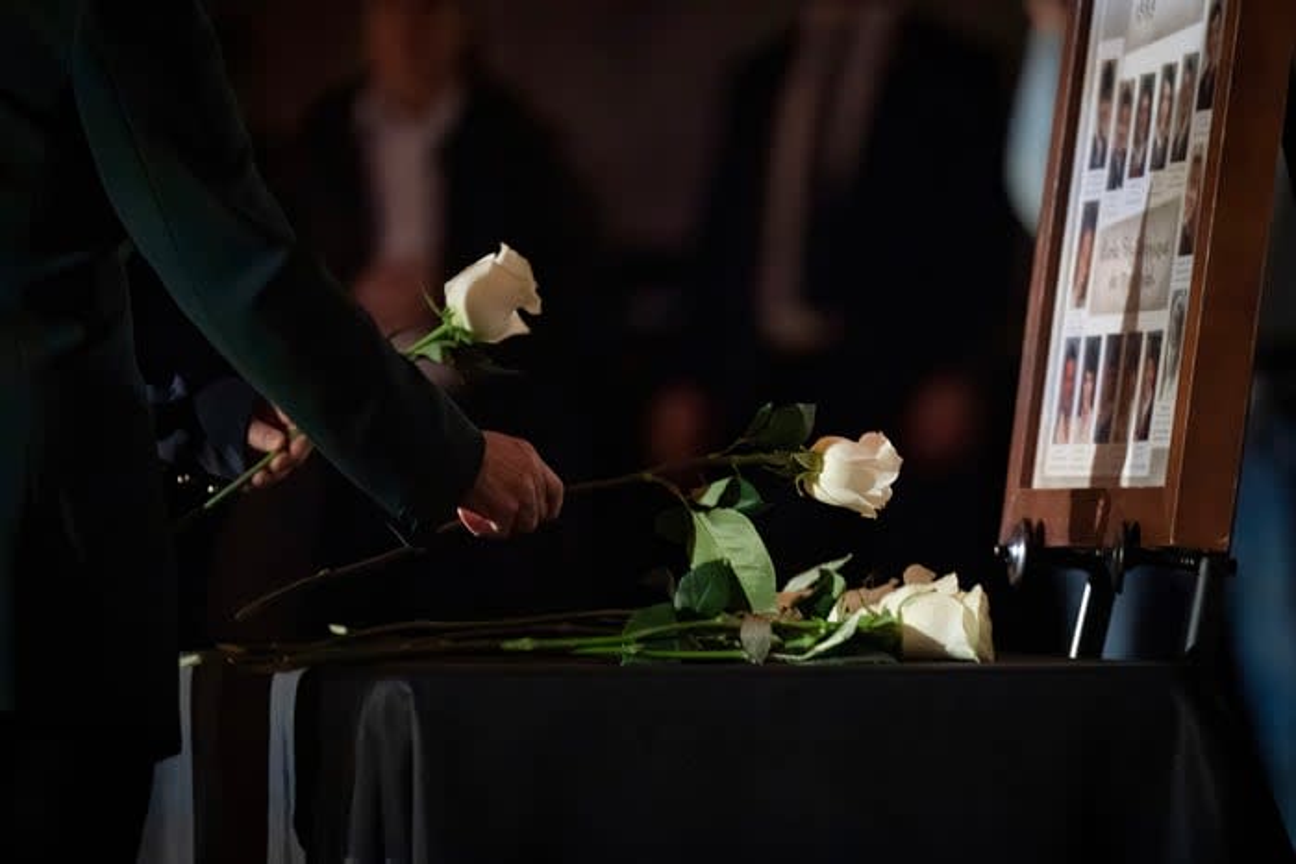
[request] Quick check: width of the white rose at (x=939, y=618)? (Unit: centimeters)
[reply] 5.7 cm.
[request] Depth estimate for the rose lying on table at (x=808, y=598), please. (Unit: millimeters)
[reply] 1964 mm.
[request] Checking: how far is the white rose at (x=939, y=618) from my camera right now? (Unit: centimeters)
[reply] 189.2 cm.
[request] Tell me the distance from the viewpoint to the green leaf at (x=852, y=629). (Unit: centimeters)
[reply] 187.3 cm.
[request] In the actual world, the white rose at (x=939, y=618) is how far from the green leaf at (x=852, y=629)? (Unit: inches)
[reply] 2.3 in.
